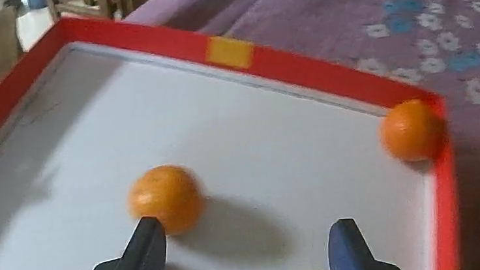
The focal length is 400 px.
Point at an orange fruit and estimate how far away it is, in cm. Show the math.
Position in the image: (169, 195)
Opposite edges: (135, 181), (200, 214)
Size in the image = √((200 − 135)² + (214 − 181)²) = 73 px
Actual size ≈ 3.2 cm
Distance from the camera = focal length × actual size / size in the image = 400 × 3.2 / 73 = 17.5 cm
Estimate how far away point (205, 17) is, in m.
0.316
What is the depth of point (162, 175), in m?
0.173
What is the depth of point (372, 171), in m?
0.216
